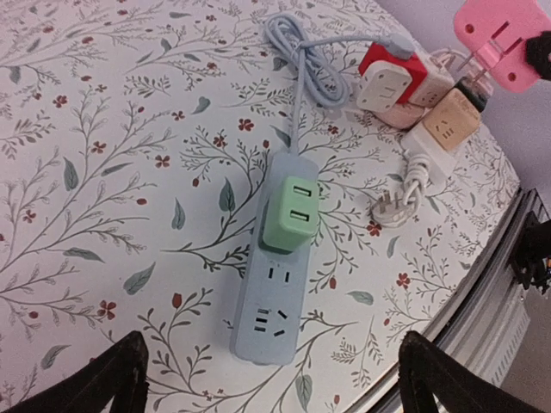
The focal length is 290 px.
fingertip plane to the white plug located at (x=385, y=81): 0.259 meters
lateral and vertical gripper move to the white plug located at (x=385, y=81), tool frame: Right 0.124 meters / up 0.087 meters
